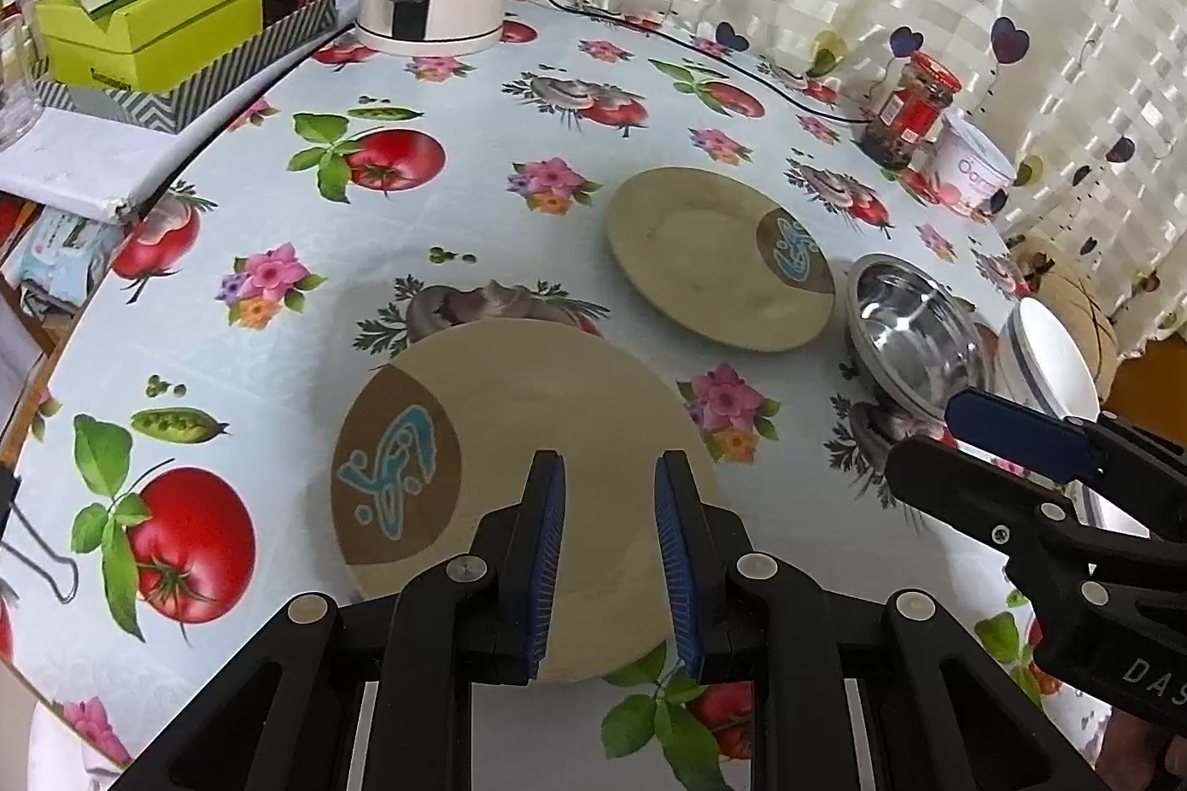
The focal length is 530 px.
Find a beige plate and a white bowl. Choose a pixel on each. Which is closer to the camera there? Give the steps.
Beige plate: pixel (704, 244), depth ~ 32.1 cm
White bowl: pixel (1042, 372), depth ~ 24.6 cm
Compare the depths: 24.6 < 32.1
Closer: white bowl
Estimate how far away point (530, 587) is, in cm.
7.6
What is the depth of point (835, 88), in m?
0.589
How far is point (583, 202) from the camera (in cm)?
32.2
